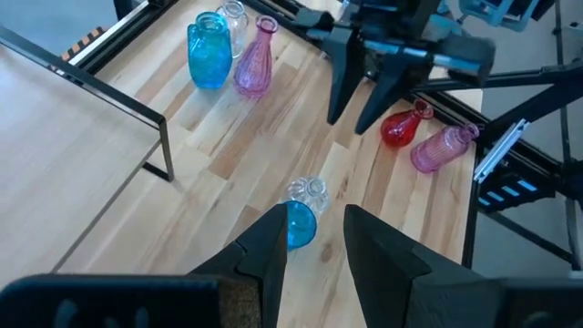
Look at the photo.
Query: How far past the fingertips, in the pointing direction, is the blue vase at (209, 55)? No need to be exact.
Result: 39 cm
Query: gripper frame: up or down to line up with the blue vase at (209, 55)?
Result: Up
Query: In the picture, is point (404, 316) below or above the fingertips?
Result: Below
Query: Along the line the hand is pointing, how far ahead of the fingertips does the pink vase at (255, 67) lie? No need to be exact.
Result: 43 cm
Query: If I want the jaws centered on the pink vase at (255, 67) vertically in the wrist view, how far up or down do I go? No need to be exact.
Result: Up by 4 cm
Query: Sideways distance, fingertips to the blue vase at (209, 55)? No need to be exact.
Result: Left by 14 cm
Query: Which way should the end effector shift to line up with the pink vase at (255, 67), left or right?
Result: Left
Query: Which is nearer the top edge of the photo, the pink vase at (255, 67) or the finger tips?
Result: The pink vase at (255, 67)
